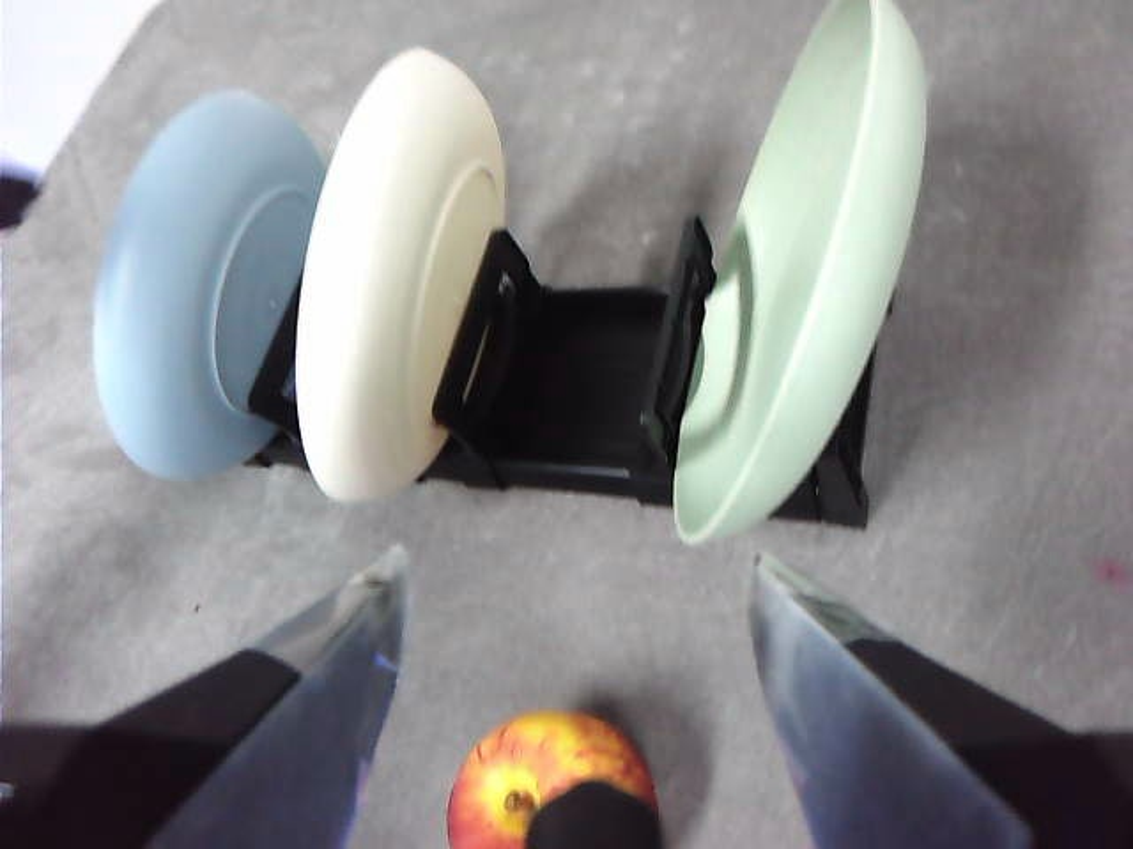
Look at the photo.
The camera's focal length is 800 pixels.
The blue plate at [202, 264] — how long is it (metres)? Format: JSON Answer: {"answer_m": 0.185}
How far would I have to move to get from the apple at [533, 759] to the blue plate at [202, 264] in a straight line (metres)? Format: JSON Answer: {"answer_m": 0.255}
